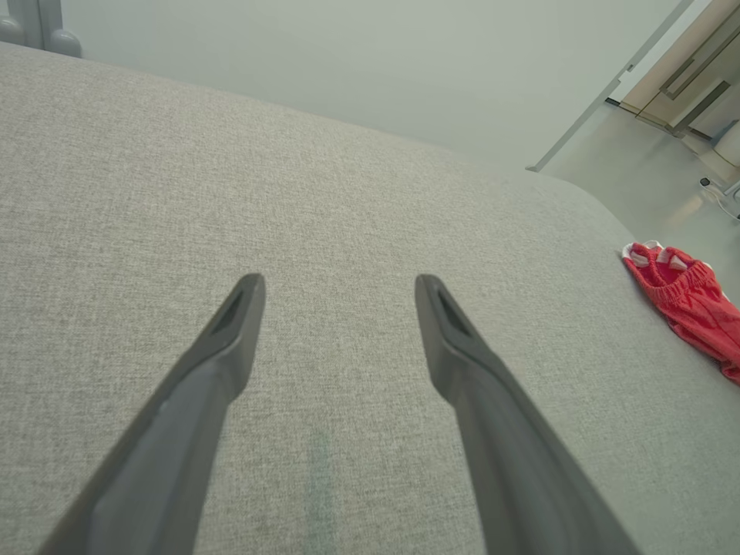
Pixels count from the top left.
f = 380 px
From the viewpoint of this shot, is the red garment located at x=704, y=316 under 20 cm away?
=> no
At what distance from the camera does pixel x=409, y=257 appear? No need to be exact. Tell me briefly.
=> Depth: 26 cm.
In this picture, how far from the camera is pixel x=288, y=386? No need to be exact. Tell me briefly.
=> 17 cm.
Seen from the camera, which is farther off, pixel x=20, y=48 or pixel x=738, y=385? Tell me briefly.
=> I think pixel x=738, y=385.
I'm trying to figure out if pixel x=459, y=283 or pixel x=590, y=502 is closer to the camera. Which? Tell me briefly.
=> Pixel x=590, y=502 is nearer.
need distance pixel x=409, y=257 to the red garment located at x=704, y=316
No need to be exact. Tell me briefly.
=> I'd say 31 cm.
